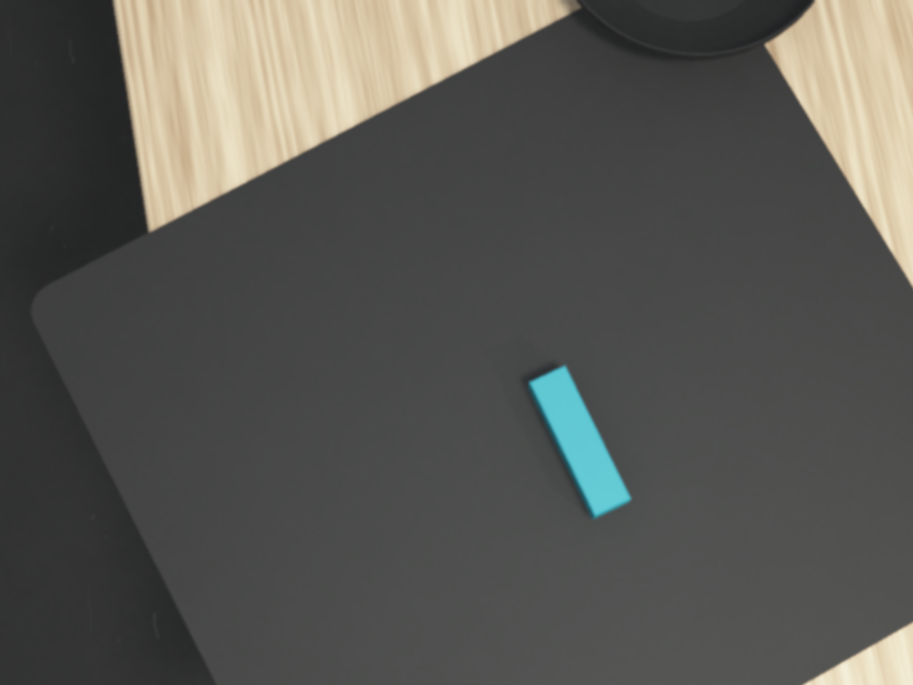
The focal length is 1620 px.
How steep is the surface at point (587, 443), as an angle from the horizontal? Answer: 0 degrees
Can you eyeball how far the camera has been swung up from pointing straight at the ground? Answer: 11 degrees
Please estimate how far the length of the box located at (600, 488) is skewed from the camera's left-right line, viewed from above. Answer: 65 degrees
